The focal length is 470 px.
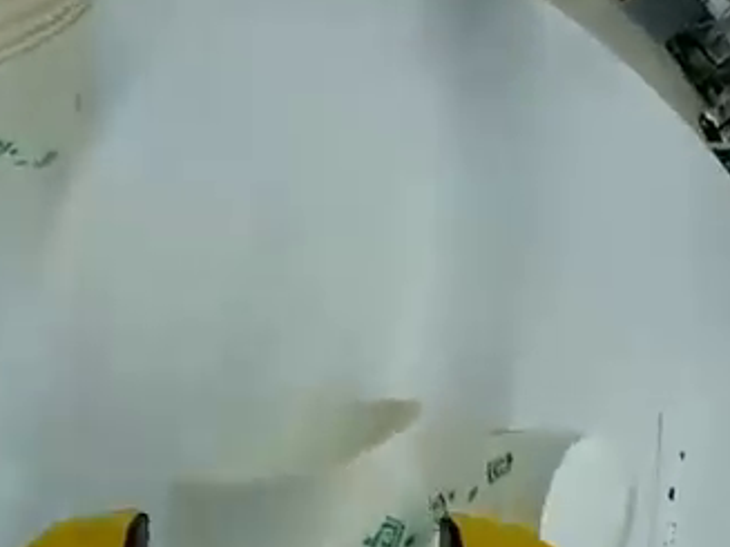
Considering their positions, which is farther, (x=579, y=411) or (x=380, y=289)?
(x=579, y=411)

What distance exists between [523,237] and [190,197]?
0.629 ft

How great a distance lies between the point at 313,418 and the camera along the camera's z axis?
178 millimetres

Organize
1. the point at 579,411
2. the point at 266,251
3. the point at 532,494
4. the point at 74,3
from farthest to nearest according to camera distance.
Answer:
the point at 579,411 → the point at 266,251 → the point at 532,494 → the point at 74,3

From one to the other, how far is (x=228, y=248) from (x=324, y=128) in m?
0.087

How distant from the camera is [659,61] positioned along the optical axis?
3335 mm

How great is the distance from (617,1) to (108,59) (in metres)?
4.848

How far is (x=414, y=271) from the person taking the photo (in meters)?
0.226

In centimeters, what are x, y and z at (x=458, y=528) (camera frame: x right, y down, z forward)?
(2.4, 5.9, 9.8)

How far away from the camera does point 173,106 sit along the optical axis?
0.196m

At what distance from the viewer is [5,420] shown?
12.3 cm

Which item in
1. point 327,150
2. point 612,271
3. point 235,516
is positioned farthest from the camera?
point 612,271

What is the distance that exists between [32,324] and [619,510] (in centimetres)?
22.0

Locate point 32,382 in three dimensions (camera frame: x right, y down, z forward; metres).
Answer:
(-0.116, 0.039, 0.132)

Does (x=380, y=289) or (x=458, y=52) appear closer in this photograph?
(x=380, y=289)

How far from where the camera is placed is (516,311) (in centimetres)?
25.0

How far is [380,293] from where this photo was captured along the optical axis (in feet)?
0.696

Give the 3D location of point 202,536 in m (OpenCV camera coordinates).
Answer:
(-0.056, 0.096, 0.143)

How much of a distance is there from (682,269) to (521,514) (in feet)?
1.278

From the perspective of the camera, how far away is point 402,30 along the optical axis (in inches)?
11.78

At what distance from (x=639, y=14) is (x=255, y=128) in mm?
4886

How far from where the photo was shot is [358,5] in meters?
0.288
